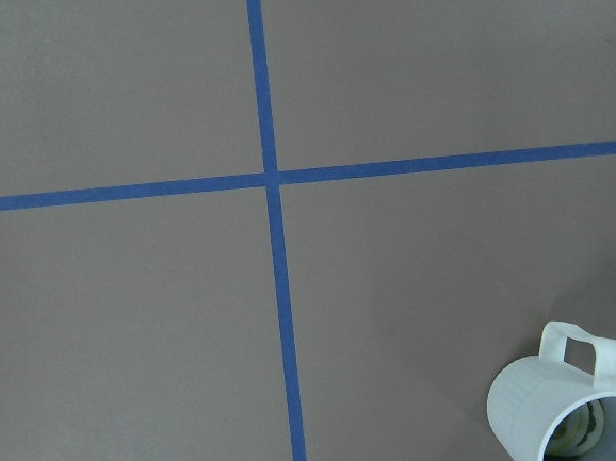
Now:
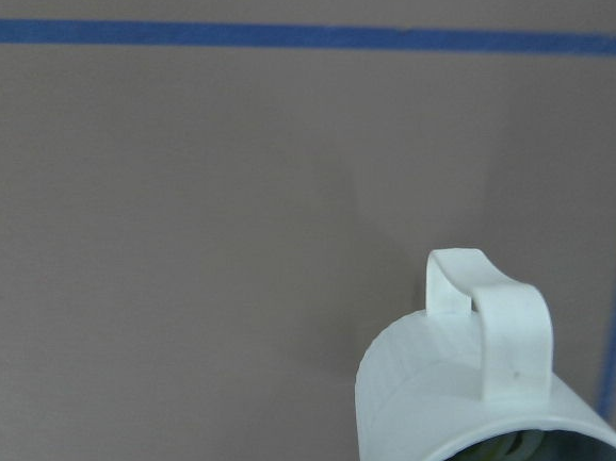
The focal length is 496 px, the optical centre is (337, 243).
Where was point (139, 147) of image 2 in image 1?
[477, 226]
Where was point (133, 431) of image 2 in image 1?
[477, 421]
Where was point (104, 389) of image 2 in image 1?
[458, 390]
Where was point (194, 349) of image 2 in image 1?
[516, 357]
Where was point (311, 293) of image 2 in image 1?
[590, 312]
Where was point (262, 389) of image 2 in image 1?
hidden
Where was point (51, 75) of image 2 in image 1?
[426, 189]
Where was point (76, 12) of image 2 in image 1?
[440, 151]
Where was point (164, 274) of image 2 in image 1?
[495, 306]
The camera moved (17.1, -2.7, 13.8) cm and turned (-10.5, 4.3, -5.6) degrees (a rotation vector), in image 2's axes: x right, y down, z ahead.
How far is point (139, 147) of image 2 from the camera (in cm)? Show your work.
Same point in image 1: (477, 226)
Lens distortion: small
Corrected for the turn = (477, 226) rotated by (10.5, -4.3, 5.6) degrees = (445, 147)
Shift in x = 445 − 139 = 306 px
Pixels from centre = 445 − 337 = 108 px
Depth = (focal length × move right − pixels from centre × move ahead) ÷ shift = (496 × 17.1 − 108 × 13.8) ÷ 306 = (8481.6 − 1490.4) ÷ 306 = 6991.2 ÷ 306 = 22.8 cm
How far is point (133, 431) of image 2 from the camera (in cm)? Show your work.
Same point in image 1: (477, 421)
Lens distortion: small
Corrected for the turn = (477, 421) rotated by (10.5, -4.3, 5.6) degrees = (419, 332)
Shift in x = 419 − 133 = 286 px
Pixels from centre = 419 − 337 = 82 px
Depth = (focal length × move right − pixels from centre × move ahead) ÷ shift = (496 × 17.1 − 82 × 13.8) ÷ 286 = (8481.6 − 1131.6) ÷ 286 = 7350 ÷ 286 = 25.7 cm
